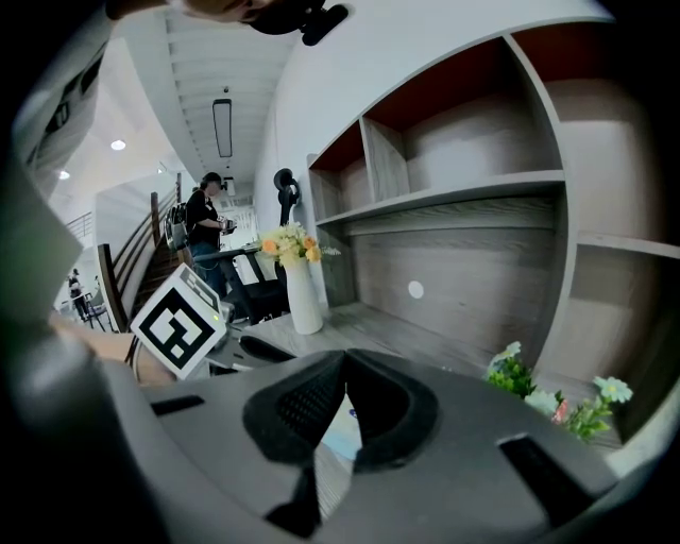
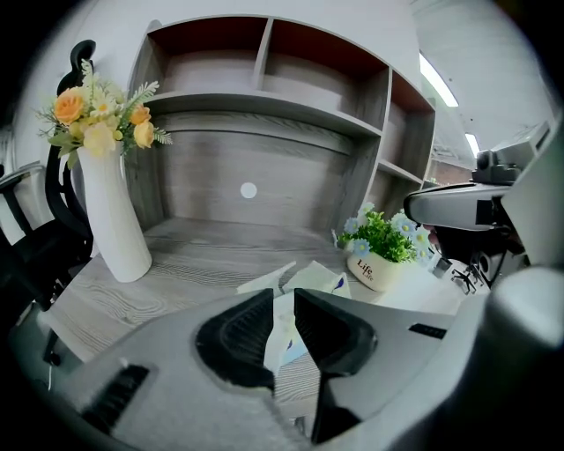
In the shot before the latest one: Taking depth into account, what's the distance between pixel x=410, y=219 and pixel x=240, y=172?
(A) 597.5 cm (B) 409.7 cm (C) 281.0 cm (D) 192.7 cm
B
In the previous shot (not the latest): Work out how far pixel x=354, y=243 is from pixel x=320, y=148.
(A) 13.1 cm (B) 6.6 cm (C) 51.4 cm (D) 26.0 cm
C
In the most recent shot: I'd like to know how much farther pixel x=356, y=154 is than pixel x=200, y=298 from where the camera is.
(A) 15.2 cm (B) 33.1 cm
A
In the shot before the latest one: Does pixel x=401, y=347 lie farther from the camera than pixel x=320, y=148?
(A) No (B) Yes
A
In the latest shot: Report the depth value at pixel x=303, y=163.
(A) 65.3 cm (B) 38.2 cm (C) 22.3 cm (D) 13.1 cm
B
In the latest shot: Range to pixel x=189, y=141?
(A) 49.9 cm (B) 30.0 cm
B
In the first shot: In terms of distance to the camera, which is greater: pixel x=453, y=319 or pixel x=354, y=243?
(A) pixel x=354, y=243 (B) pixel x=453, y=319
A
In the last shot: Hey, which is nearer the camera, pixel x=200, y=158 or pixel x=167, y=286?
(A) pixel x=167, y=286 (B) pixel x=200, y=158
A
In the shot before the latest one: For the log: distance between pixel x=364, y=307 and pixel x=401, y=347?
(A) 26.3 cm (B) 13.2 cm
A
